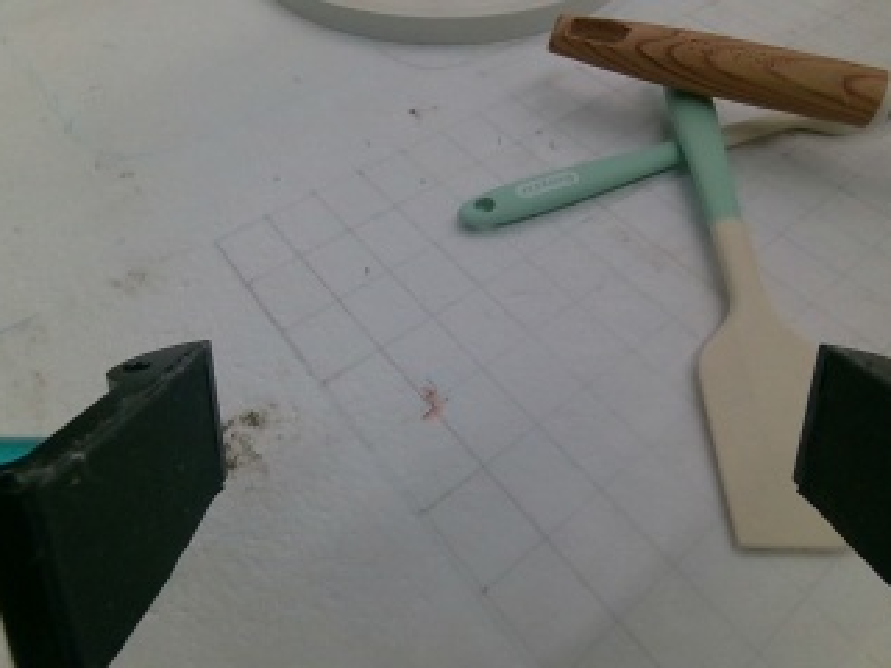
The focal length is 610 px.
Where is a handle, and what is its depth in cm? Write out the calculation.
Location: (705, 62)
Edges: (553, 34), (884, 100)
Apparent size = √((884 − 553)² + (100 − 34)²) = 338 px
Actual size ≈ 11.8 cm
Distance from the camera = focal length × actual size ÷ apparent size = 610 × 11.8 ÷ 338 = 21.3 cm
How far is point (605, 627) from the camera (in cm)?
13.6
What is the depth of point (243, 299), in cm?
19.1
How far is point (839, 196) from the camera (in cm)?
22.2
